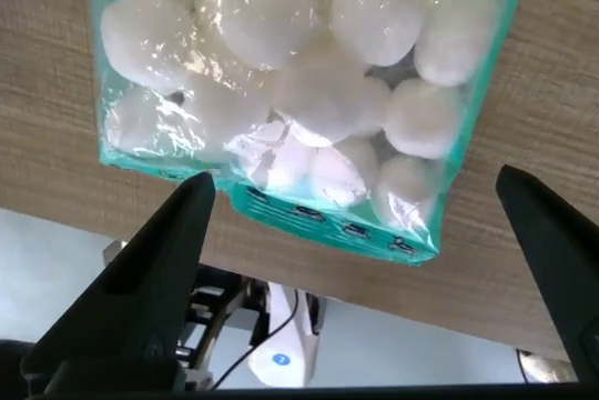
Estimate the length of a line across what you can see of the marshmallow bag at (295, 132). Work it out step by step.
Physical size ≈ 12.8 cm
Opposite edges: (99, 132), (470, 132)
Size in pixels = 470 - 99 = 371 px
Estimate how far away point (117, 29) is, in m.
0.102
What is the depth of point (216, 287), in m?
0.937
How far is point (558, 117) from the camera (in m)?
0.136
